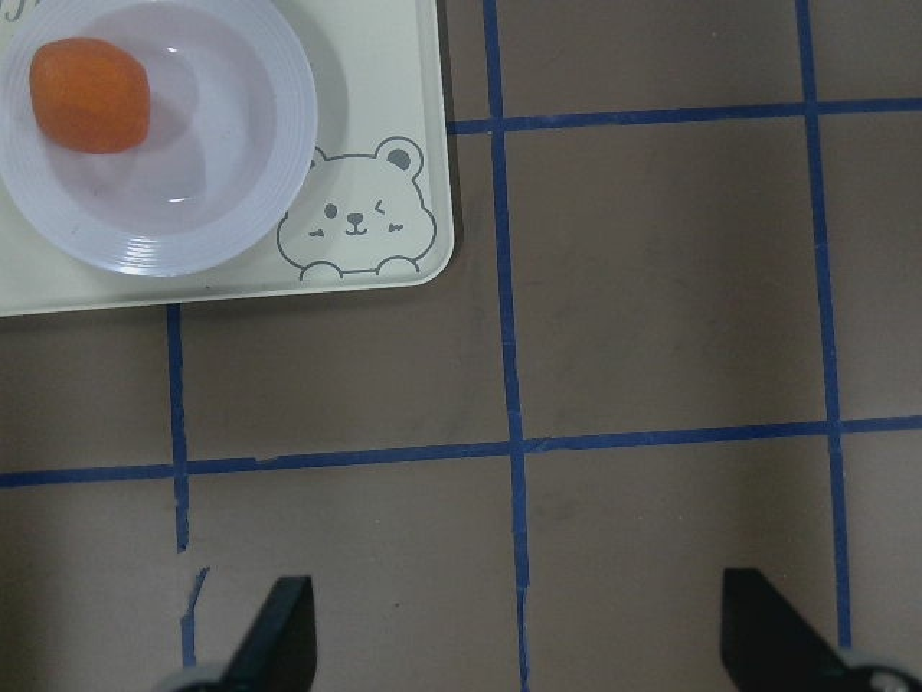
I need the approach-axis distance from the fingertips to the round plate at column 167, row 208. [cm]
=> 33.9 centimetres from the fingertips.
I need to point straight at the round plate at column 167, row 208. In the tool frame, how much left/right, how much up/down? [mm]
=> Go 227 millimetres left and 121 millimetres up.
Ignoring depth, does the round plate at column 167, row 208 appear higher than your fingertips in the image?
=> Yes.
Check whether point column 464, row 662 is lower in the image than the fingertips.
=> Yes.
